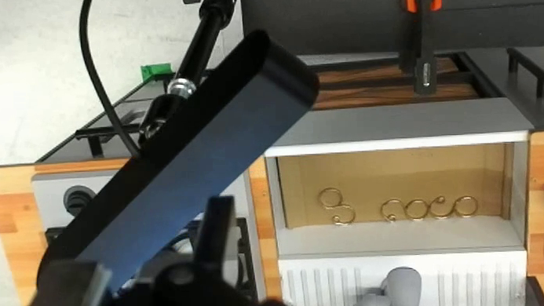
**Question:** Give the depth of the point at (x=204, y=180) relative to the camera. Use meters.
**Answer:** 0.269

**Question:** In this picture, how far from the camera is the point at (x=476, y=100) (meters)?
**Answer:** 0.855

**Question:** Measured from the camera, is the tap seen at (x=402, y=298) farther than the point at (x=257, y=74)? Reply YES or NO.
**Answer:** YES

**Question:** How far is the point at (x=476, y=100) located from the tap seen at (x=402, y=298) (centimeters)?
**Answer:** 31.9

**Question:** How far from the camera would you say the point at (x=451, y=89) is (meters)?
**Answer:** 0.965

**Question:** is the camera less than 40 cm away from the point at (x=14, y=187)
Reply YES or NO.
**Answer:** NO

